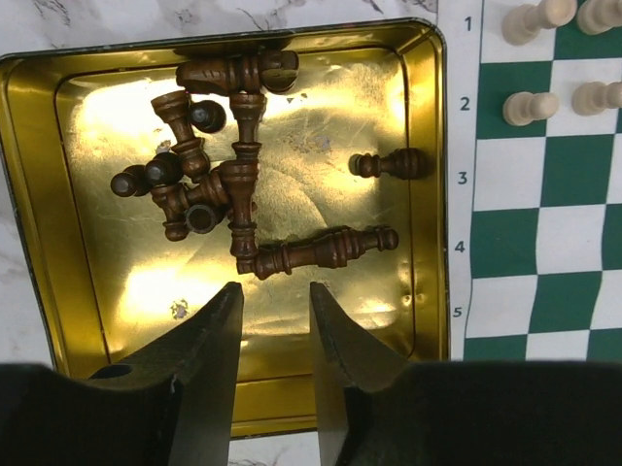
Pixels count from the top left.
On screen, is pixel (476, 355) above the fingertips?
No

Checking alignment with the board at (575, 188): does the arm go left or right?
Right

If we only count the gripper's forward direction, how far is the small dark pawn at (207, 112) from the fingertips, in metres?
About 0.076 m

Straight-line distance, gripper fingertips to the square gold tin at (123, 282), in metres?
About 0.110 m

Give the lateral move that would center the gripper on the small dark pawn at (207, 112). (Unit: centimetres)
3.0 cm left

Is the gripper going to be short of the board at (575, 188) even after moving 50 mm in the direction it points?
Yes

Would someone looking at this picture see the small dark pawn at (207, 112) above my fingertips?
Yes

